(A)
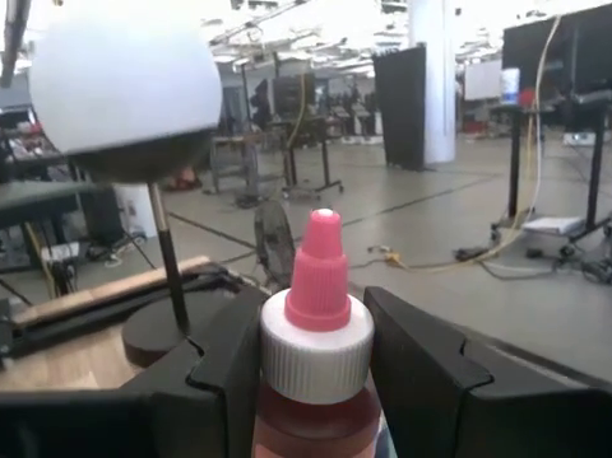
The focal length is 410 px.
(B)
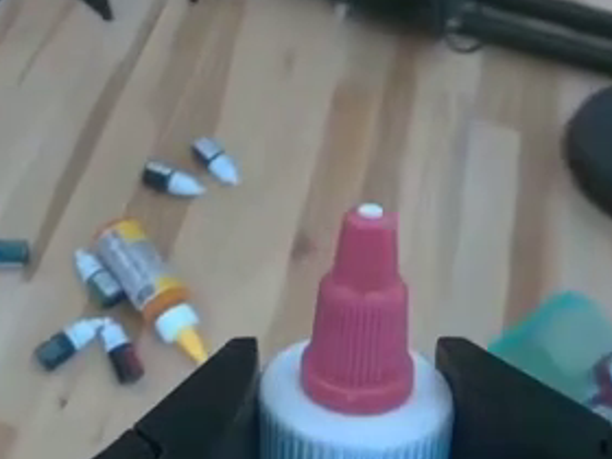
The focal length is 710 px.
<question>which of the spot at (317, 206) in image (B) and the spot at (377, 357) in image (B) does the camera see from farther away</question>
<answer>spot at (317, 206) in image (B)</answer>
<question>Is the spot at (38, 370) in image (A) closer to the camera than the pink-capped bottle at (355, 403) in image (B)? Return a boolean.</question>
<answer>False</answer>
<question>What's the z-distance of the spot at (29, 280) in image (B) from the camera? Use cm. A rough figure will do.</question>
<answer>51</answer>
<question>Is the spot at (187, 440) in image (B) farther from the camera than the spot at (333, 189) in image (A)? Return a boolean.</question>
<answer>False</answer>
